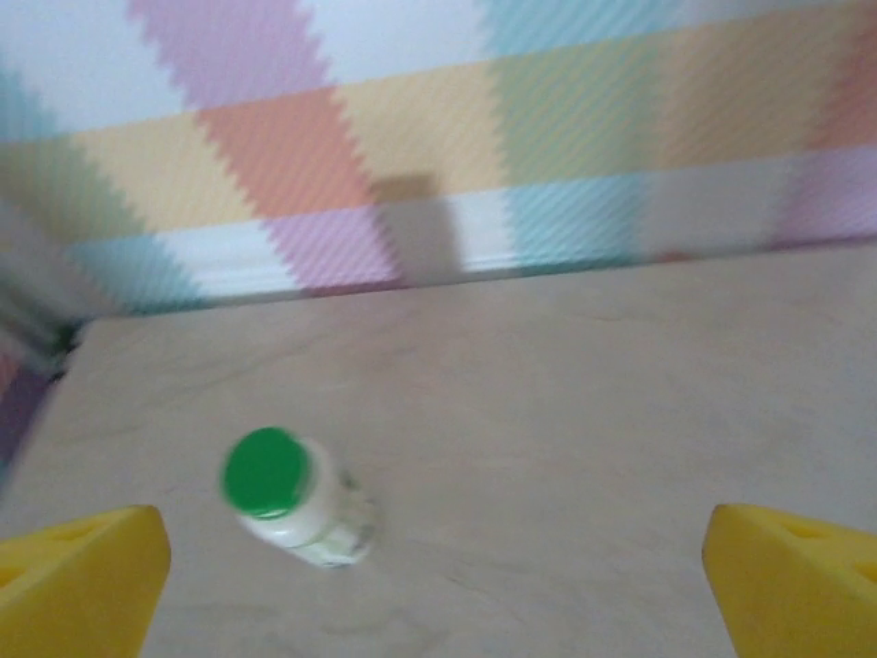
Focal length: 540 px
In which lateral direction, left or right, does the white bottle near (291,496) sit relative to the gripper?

left

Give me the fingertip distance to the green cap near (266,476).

16.6 cm

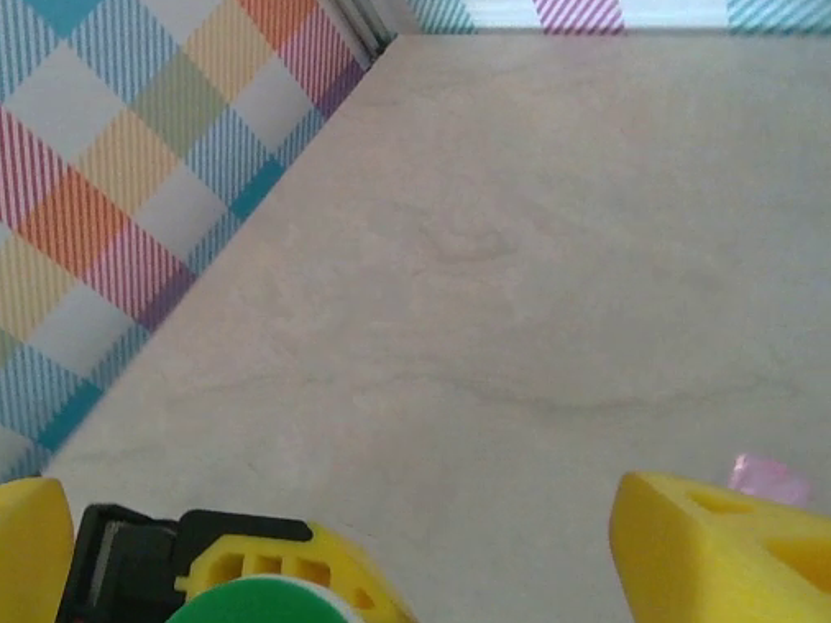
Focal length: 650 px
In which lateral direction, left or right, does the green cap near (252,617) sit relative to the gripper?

left

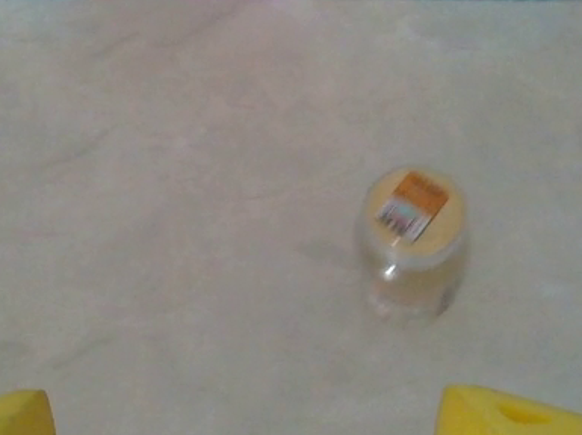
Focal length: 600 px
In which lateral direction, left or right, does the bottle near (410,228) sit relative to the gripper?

right

